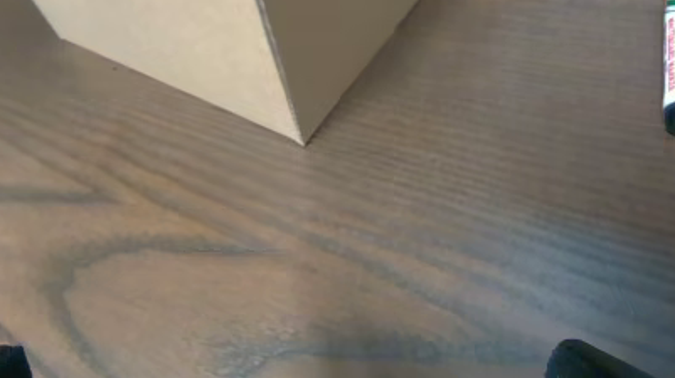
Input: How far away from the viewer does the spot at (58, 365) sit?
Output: 8.2 inches
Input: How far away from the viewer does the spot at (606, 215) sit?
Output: 8.5 inches
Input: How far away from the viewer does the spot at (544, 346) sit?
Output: 7.6 inches
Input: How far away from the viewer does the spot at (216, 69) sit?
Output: 9.6 inches
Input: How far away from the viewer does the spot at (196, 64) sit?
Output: 9.9 inches
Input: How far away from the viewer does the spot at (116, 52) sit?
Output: 11.3 inches
